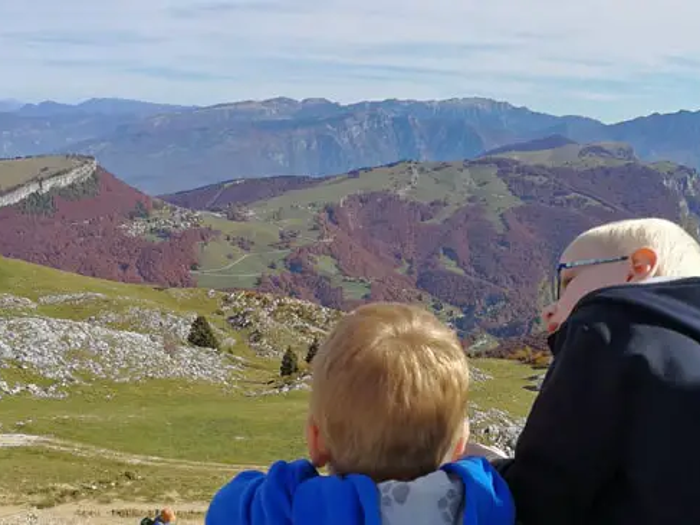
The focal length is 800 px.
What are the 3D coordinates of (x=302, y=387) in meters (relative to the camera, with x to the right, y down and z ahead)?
(-2.93, 7.80, 49.76)

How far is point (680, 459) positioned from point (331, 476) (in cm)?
129

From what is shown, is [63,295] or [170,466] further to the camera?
[63,295]

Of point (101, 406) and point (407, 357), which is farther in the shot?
point (101, 406)

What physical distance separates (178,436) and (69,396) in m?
11.1

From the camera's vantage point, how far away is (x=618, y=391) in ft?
9.24

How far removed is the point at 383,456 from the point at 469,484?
1.17 feet

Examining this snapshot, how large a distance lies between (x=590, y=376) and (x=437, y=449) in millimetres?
728

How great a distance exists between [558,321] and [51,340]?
5211 centimetres

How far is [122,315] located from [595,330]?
223ft

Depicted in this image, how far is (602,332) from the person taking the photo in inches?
112

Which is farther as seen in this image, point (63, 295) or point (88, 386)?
point (63, 295)

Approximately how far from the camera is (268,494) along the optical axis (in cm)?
314

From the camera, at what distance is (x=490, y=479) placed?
3.10 m

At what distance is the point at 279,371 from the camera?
60.0 meters

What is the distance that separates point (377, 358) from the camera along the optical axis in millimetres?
3104

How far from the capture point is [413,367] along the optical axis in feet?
10.2

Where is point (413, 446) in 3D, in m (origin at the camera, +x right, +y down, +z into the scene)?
(0.25, 0.73, 3.16)

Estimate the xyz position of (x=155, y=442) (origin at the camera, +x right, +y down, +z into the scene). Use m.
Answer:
(-8.84, 8.21, 36.74)

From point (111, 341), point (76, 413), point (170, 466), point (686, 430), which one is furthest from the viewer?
point (111, 341)

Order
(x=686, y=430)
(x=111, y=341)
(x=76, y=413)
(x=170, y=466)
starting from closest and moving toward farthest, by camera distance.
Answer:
(x=686, y=430) < (x=170, y=466) < (x=76, y=413) < (x=111, y=341)

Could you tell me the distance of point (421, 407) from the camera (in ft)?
10.2

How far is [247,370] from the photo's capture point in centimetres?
5782
